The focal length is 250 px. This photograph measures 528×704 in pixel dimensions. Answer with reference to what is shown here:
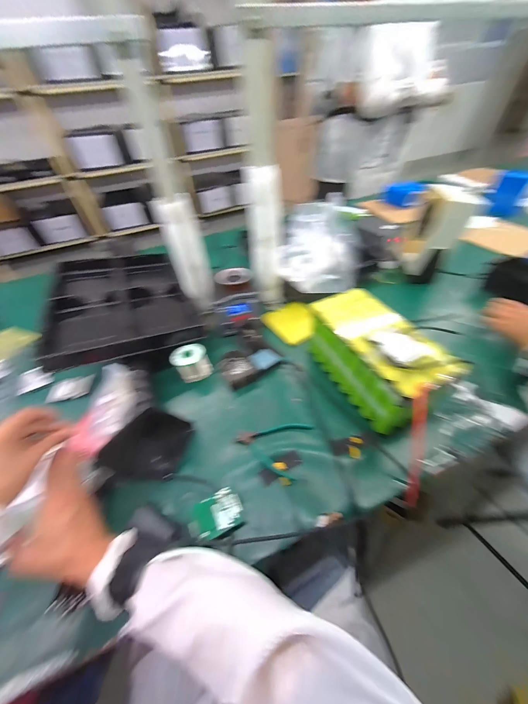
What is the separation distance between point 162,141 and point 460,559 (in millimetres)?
3267

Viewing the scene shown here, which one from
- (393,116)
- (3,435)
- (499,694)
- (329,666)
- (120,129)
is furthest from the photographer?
(120,129)

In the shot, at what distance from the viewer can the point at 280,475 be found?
0.45 meters

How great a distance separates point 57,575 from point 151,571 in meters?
0.11

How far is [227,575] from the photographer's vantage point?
269 millimetres

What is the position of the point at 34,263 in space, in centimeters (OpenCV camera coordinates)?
(-156.7, -60.3, 169.7)

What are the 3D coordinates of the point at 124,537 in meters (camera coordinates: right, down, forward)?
(-0.175, 0.231, 0.311)

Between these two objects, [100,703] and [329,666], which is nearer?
[329,666]

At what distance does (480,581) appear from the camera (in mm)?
819

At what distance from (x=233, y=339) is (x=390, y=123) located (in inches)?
57.64

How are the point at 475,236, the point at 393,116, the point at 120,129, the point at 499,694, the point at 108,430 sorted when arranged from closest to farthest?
1. the point at 108,430
2. the point at 499,694
3. the point at 475,236
4. the point at 393,116
5. the point at 120,129

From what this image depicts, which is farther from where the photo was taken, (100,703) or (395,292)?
(395,292)

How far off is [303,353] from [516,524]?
1116 mm

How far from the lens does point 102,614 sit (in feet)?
0.91

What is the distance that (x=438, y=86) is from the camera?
117.7 centimetres

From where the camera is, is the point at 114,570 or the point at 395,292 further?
the point at 395,292

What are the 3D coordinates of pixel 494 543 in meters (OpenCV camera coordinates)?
(0.938, 0.779, 1.012)

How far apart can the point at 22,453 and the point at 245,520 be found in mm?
335

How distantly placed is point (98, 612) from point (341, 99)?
229.6cm

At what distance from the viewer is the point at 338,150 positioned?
173.1 centimetres

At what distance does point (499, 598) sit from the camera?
0.79m

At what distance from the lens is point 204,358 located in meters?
0.59

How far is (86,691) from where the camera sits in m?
0.47
